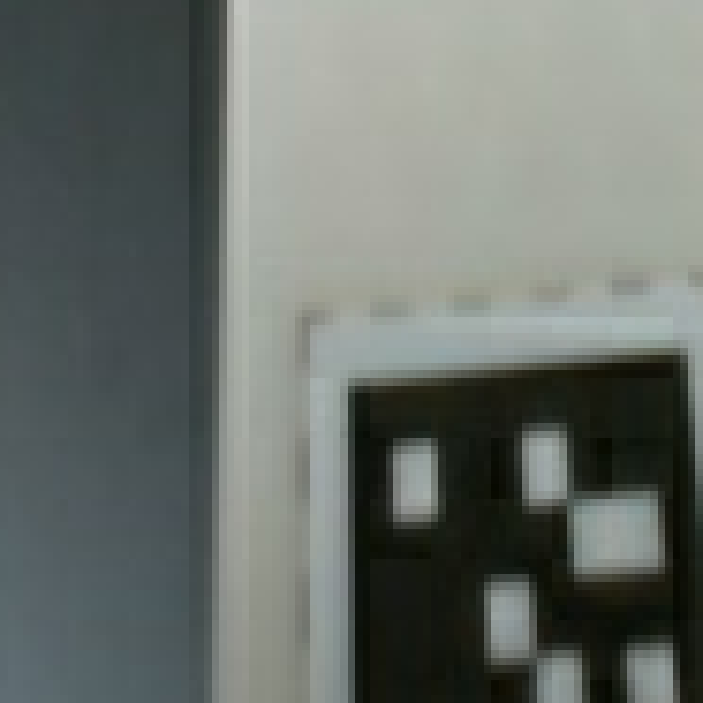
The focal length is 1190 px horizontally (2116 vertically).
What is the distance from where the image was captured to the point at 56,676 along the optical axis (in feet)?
0.834

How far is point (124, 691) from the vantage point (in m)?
0.252

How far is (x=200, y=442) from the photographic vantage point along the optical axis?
247 millimetres

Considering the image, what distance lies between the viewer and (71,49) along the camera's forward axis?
249 millimetres

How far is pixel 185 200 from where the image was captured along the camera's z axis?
0.246 m

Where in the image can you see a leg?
[510,396]

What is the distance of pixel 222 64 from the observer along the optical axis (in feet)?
0.799

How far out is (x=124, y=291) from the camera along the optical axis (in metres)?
0.249

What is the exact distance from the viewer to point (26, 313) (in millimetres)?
253

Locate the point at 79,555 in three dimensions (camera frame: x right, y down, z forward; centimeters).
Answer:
(-5.6, 2.3, 25.2)

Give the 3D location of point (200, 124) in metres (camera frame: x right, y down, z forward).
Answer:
(-0.031, -0.026, 0.245)
